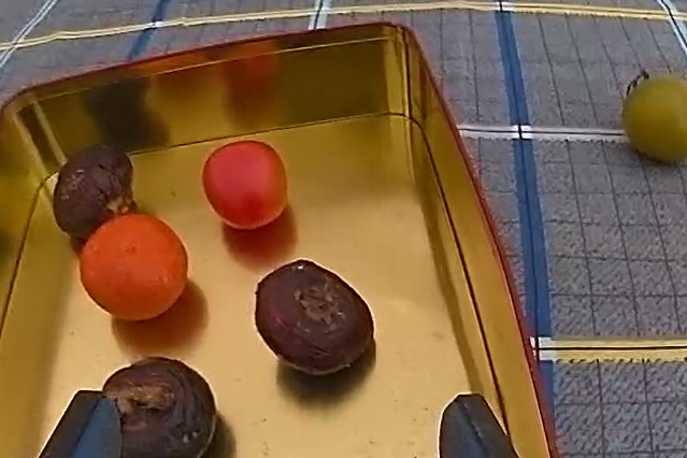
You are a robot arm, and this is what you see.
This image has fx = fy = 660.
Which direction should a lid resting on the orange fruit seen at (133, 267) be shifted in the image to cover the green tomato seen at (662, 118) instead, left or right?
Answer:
right
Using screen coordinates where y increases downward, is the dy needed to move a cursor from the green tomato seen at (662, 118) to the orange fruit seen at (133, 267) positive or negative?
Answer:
positive
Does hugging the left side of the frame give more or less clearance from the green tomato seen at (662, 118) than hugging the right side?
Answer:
more
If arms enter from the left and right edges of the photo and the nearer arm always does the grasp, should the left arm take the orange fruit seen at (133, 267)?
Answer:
yes
